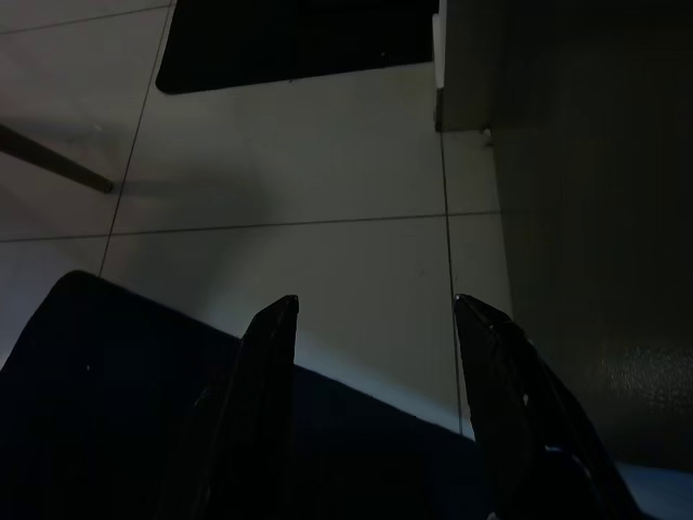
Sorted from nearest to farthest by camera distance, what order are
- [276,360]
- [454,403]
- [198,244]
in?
[276,360] < [454,403] < [198,244]

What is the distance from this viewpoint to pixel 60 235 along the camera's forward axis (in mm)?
858

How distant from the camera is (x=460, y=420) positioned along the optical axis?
57.3cm

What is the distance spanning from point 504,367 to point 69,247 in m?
0.958

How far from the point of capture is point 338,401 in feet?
1.949

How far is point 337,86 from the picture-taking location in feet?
2.833

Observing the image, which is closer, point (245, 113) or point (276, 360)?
point (276, 360)

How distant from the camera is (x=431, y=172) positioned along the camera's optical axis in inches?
29.82

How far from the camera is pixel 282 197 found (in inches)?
31.89

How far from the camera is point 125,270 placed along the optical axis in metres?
0.811

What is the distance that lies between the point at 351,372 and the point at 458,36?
18.78 inches

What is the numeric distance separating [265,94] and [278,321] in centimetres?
88.0

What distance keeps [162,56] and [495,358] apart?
1.108 metres

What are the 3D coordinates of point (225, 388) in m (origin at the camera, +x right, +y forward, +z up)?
(-0.021, 0.074, -0.022)

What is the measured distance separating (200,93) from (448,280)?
2.138ft

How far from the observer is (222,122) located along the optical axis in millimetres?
885

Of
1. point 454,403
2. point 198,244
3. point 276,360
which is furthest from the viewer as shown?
point 198,244

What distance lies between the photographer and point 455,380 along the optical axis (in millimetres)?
597

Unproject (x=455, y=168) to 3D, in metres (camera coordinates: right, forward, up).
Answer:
(0.174, 0.748, 0.155)

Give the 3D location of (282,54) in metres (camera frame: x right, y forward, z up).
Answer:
(-0.147, 0.911, 0.426)

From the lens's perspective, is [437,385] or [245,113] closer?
[437,385]

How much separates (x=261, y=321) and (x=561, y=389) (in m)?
0.059
